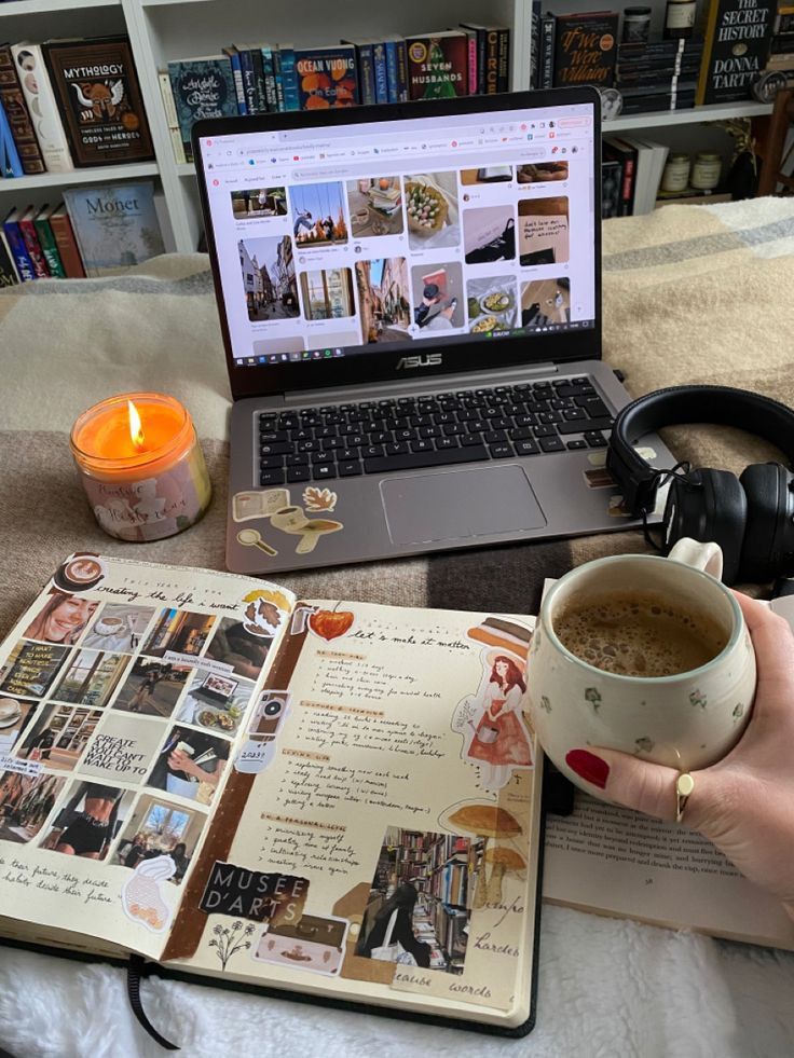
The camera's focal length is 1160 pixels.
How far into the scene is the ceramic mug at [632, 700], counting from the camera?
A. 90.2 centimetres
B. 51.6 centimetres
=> B
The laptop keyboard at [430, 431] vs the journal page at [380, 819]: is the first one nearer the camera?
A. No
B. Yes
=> A
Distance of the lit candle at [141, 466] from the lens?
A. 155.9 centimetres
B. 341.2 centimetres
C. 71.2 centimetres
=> C
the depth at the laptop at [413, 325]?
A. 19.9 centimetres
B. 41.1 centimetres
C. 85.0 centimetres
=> C
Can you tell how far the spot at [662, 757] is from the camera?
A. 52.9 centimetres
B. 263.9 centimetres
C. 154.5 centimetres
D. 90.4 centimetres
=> A
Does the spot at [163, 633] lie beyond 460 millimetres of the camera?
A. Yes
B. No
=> A
